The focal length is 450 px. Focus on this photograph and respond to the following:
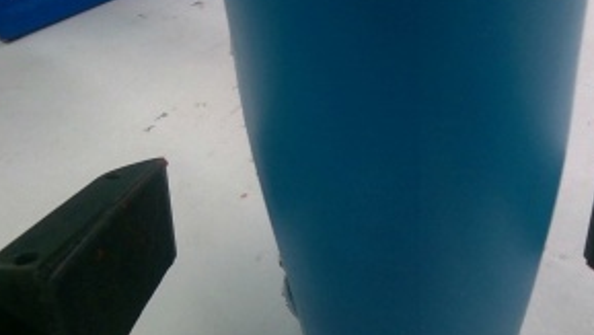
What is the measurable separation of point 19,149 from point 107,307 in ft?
0.90

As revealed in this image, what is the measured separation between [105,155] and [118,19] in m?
0.20

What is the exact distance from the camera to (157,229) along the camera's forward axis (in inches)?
3.51

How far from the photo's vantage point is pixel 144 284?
0.280 ft

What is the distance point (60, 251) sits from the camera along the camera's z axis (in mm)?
65

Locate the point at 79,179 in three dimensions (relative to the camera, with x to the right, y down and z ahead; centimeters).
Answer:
(-12.3, 0.7, 26.7)

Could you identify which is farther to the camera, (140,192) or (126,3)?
(126,3)

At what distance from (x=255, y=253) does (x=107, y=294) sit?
0.434ft

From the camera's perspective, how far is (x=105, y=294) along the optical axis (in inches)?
2.88

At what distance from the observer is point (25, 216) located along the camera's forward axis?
254 mm

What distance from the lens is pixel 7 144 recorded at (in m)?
0.31

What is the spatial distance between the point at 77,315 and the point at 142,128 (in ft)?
0.78

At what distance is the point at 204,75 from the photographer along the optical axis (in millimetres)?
323

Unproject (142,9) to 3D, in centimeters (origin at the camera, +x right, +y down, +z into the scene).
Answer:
(-14.4, -15.0, 43.0)

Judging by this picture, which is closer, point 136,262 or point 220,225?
point 136,262

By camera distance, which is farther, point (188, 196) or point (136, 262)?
point (188, 196)

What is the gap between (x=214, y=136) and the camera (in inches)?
10.67

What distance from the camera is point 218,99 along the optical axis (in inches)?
11.72

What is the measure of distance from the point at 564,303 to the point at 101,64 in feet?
1.15

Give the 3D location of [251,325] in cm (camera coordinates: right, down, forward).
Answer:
(-1.7, 6.2, 18.0)

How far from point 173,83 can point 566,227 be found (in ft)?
0.85

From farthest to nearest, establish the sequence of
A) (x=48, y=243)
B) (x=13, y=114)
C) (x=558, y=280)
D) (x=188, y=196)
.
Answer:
(x=13, y=114), (x=188, y=196), (x=558, y=280), (x=48, y=243)

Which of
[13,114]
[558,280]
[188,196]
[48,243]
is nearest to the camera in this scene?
[48,243]
